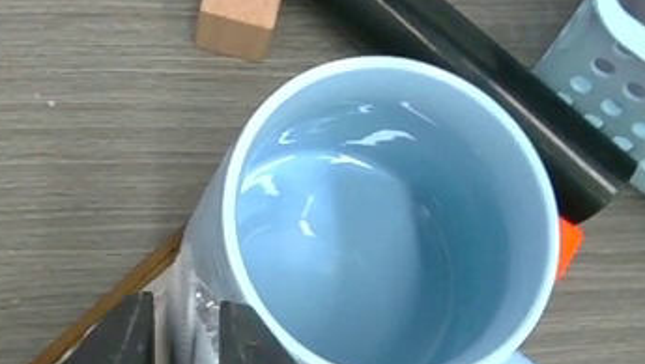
Operator: What's the distance from my viewpoint to the spot at (586, 210)? (Unit: centimetres) Just the number.
Robot: 33.1
Operator: What's the distance from my viewpoint to the spot at (53, 146)? (Unit: centimetres) Just the number.
Robot: 31.4
Operator: What's the distance from my viewpoint to the spot at (182, 342)? (Unit: centimetres) Just the number.
Robot: 12.8
Operator: What's the distance from my viewpoint to the spot at (163, 66)? (Unit: centimetres) Just the number.
Robot: 33.7
Operator: What's the distance from my viewpoint to the spot at (251, 230)? (Unit: centimetres) Just the number.
Robot: 28.4
Operator: What's the distance from my viewpoint to the spot at (561, 92)? (Unit: centimetres) Just the number.
Robot: 34.5
Operator: Compute the depth of the spot at (148, 40) in camera coordinates. (Unit: centimetres) Just the number.
Robot: 33.9
Operator: Work out how far the spot at (251, 230) is from the spot at (148, 40). (Unit: centimetres) Just the number.
Robot: 10.7
